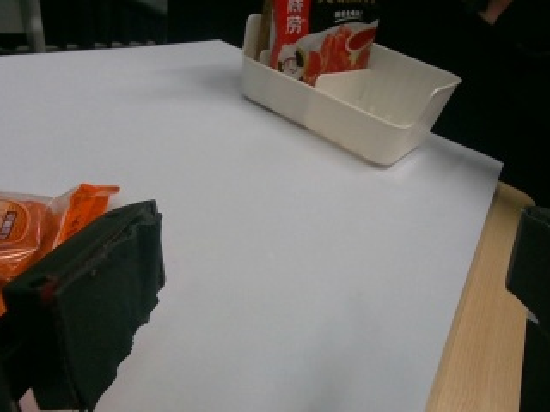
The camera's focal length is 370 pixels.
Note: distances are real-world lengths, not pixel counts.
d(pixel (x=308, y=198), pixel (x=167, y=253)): 13.1 cm
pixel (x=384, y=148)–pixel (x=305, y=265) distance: 18.5 cm
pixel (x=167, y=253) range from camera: 23.3 cm
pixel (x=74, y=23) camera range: 213.1 cm
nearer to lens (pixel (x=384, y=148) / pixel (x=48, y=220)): pixel (x=48, y=220)
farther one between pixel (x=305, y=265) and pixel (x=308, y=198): pixel (x=308, y=198)
